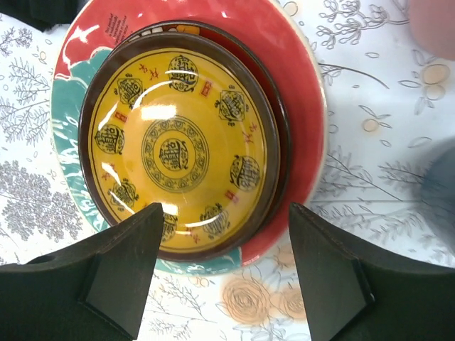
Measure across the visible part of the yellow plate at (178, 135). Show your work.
True size ~ 14.0 cm
Edges: (161, 48), (204, 256)
Apparent size = sqrt((204 - 161)**2 + (256 - 48)**2) = 212 px
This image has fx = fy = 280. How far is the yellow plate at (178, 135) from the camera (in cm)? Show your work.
Depth = focal length * true size / apparent size = 280 * 14.0 / 212 = 18.5 cm
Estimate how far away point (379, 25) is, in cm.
16.1
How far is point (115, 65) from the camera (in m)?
0.190
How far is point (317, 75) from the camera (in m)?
0.152
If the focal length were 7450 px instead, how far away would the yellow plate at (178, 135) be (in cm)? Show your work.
Depth = focal length * true size / apparent size = 7450 * 14.0 / 212 = 492.0 cm
